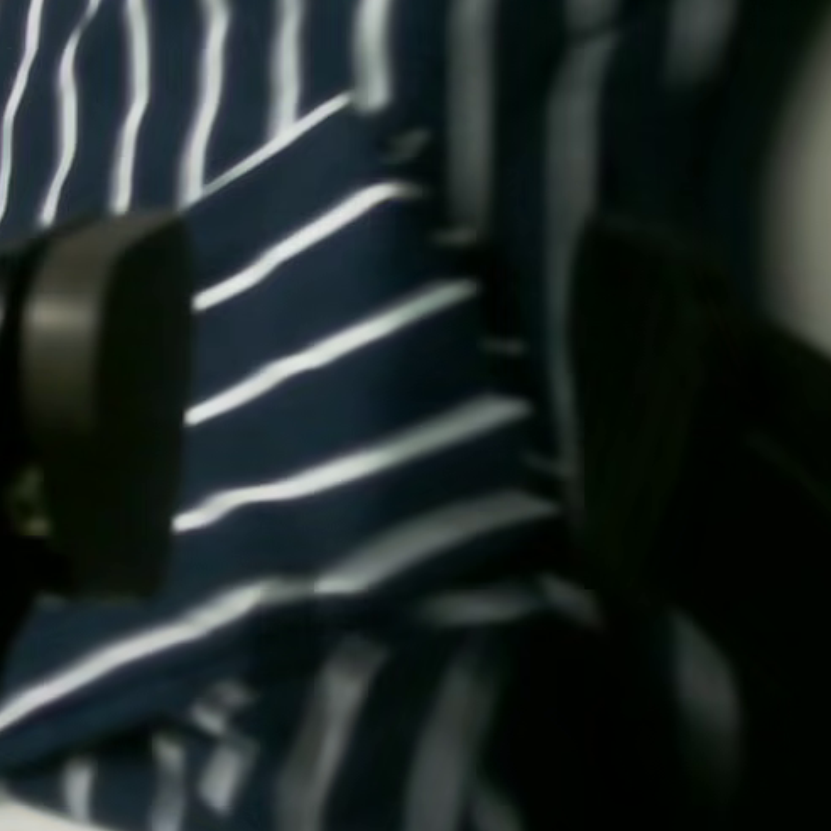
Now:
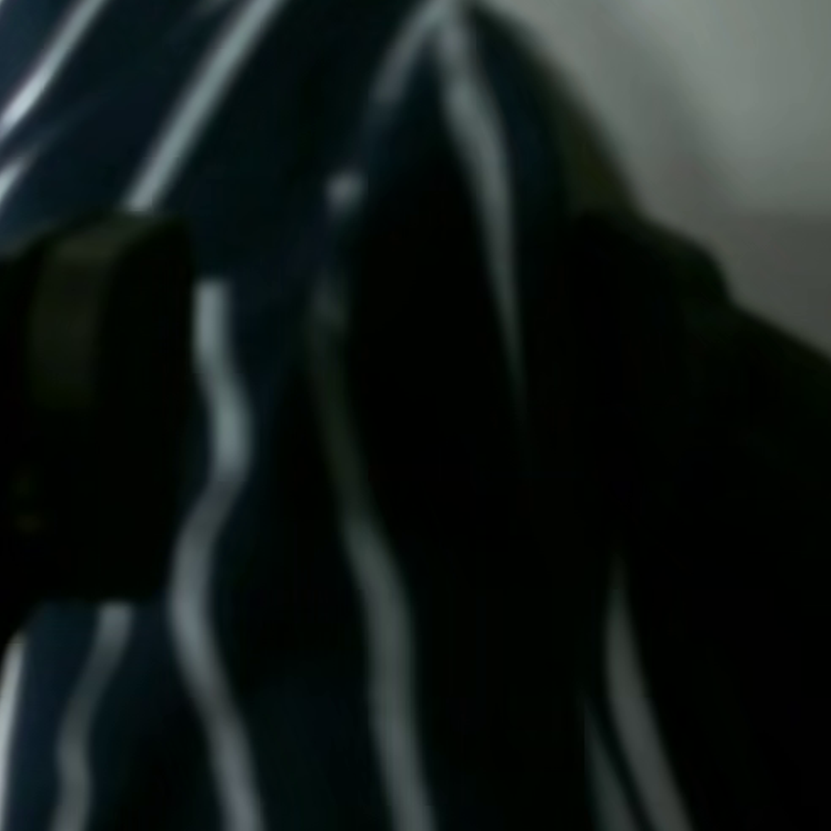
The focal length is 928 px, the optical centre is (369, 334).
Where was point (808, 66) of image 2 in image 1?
out of view
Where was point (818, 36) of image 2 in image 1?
out of view
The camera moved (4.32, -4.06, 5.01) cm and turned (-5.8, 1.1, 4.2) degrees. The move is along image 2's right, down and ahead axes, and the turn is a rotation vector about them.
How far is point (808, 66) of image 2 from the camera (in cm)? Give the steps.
In image 1: out of view, so can't triangulate
Estimated depth ≈ 11.1 cm
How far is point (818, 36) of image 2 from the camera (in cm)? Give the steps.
In image 1: out of view, so can't triangulate
Estimated depth ≈ 11.0 cm
